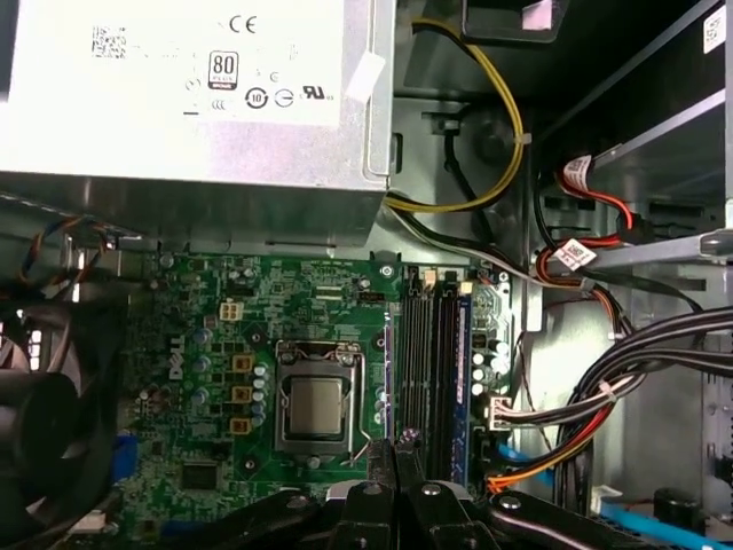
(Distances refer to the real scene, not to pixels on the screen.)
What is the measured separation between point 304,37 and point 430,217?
168 mm

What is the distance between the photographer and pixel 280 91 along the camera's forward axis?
13.6cm

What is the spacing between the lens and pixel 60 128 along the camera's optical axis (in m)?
0.132

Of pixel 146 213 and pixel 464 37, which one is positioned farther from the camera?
pixel 146 213

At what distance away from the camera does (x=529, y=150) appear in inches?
11.59

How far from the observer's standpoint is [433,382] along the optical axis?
27.3 cm

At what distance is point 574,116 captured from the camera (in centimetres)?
24.9

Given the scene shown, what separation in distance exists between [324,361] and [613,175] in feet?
0.619

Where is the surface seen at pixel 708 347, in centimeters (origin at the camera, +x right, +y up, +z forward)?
(21.1, -4.1, 27.6)

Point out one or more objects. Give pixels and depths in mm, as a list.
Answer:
- power supply (184,103): 135 mm
- motherboard (205,344): 271 mm
- processor (315,408): 266 mm

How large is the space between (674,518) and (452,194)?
9.13 inches

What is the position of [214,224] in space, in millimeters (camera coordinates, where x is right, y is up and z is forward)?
(-71, 27, 216)

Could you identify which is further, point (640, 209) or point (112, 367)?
point (640, 209)

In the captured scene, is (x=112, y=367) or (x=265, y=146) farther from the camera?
(x=112, y=367)

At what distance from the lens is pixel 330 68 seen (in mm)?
137

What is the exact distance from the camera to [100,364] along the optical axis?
0.698ft

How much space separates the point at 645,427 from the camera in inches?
11.83

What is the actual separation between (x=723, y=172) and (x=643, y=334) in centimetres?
8.9
